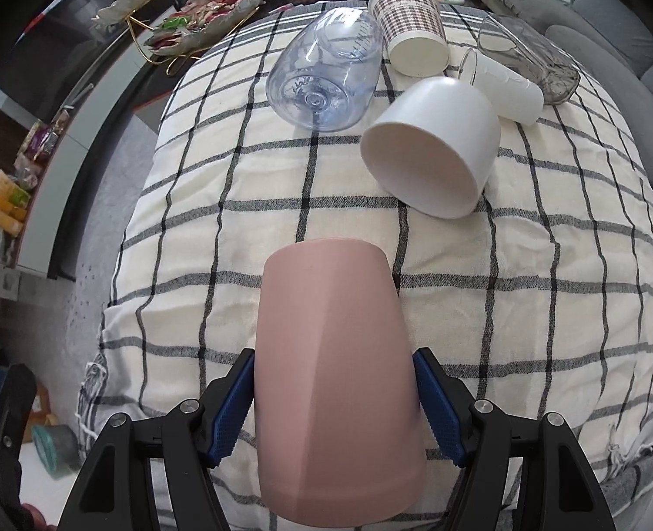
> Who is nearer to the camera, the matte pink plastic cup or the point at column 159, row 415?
the matte pink plastic cup
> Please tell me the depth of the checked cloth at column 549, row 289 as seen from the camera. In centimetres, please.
12.7 cm
